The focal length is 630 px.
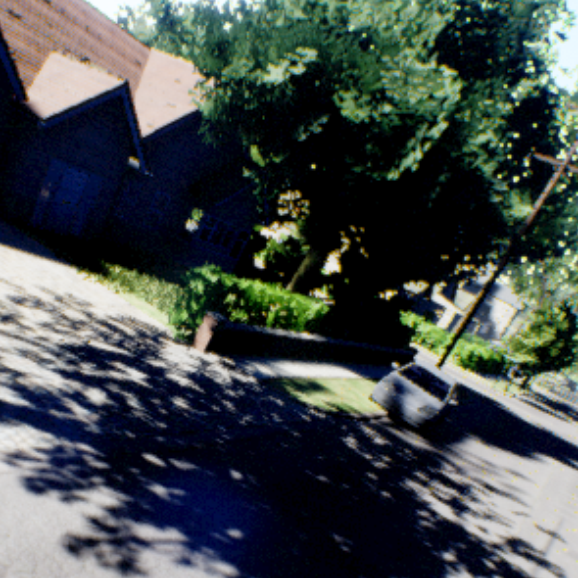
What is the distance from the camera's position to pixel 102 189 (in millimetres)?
22567

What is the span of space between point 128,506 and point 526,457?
2037 cm

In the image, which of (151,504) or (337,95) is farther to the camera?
(337,95)

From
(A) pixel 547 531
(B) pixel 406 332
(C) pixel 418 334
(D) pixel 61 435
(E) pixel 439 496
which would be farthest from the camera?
(C) pixel 418 334

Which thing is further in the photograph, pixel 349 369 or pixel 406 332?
pixel 406 332

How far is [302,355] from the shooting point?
2074 cm

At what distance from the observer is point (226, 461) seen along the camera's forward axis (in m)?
9.44

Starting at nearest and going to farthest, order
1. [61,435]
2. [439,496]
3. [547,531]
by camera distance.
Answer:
1. [61,435]
2. [439,496]
3. [547,531]

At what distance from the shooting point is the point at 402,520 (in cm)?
1087

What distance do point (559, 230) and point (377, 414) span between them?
9874 millimetres

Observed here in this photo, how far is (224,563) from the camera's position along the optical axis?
6.59 m

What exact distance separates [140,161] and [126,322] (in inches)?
390

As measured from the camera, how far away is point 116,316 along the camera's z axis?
14638 millimetres

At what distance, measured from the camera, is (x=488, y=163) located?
2178cm

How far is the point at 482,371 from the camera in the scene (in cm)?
5093

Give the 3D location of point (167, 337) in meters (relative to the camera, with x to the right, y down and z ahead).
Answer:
(-3.00, 1.22, 15.05)

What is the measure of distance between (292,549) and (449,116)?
15.6 m

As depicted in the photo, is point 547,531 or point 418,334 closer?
point 547,531

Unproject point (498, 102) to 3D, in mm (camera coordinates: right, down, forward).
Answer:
(6146, -5419, 21784)

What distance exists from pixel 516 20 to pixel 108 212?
607 inches

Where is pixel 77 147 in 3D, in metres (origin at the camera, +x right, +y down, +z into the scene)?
(-7.06, -4.55, 20.87)

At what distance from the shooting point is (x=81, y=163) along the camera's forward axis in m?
21.3

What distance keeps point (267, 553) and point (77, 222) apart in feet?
62.2
